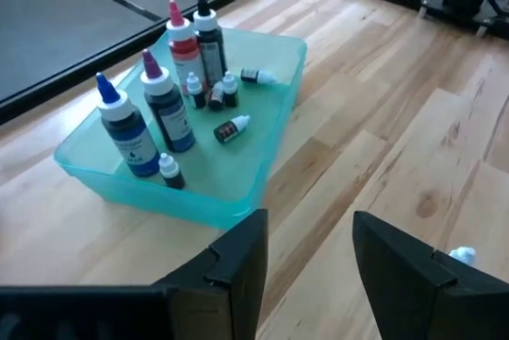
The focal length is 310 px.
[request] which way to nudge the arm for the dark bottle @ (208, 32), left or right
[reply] Left.
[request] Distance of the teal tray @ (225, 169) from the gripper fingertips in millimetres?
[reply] 248 mm.
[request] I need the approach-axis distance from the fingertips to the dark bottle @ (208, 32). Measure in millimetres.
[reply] 299 mm.
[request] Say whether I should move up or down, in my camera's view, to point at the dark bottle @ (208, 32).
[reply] Up.
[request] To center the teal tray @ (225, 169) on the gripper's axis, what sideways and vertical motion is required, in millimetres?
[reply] Left 81 mm / down 58 mm.
